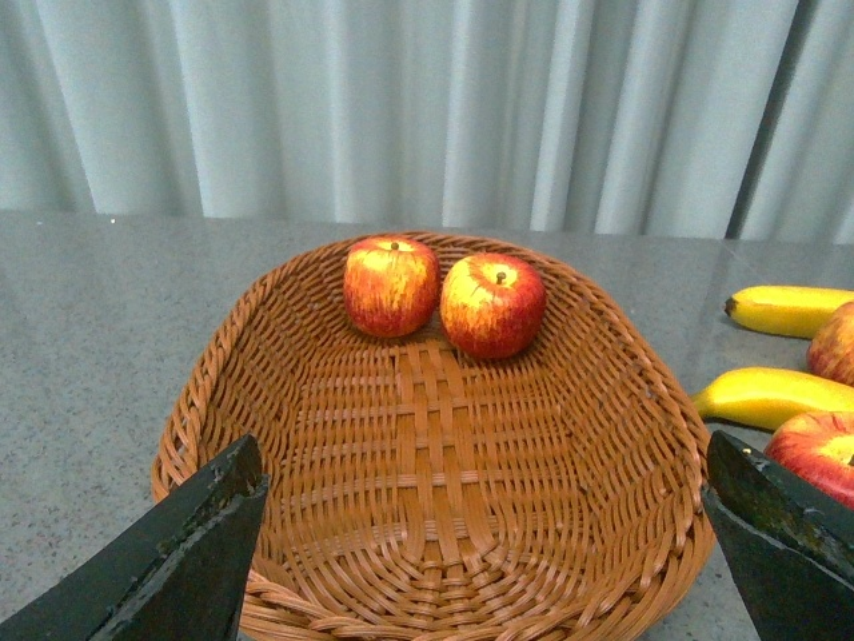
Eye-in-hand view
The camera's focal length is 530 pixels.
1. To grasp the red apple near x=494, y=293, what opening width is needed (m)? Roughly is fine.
0.07 m
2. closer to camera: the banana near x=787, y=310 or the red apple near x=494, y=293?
the red apple
